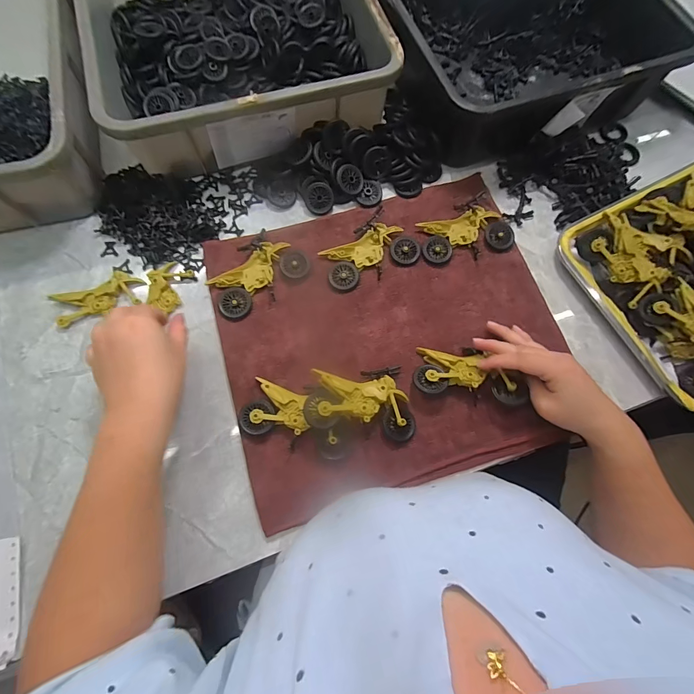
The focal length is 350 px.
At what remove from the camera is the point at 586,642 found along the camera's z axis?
0.188 m

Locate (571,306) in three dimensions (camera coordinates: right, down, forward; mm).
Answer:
(283, -52, 445)

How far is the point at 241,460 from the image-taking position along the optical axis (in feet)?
1.234

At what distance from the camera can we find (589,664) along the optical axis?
176 mm

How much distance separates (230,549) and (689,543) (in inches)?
17.06

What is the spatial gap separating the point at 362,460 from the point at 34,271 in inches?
18.11

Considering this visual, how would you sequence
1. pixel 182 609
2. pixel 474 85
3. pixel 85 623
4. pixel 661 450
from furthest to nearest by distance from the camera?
pixel 661 450
pixel 182 609
pixel 474 85
pixel 85 623

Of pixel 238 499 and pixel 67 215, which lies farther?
pixel 67 215

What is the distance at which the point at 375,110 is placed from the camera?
1.557 feet

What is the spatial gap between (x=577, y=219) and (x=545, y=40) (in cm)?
34.6

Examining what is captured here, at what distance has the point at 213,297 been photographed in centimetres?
42.1

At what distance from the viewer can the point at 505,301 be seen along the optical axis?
0.433 m

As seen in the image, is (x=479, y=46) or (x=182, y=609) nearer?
(x=479, y=46)

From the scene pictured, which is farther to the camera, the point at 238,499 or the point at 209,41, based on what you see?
the point at 209,41

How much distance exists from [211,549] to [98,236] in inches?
15.60

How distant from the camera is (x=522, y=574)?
0.230 meters

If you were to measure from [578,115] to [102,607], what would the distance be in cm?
68.7

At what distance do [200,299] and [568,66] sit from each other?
2.181 ft

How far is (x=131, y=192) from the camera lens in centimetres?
44.9

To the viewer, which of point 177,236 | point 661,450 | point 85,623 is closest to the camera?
point 85,623

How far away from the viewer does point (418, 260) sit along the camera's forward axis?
0.442m

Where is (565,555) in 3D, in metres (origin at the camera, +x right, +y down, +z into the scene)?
(0.154, 0.147, 0.248)

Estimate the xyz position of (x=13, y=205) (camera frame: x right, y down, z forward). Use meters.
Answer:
(-0.382, -0.161, 0.403)
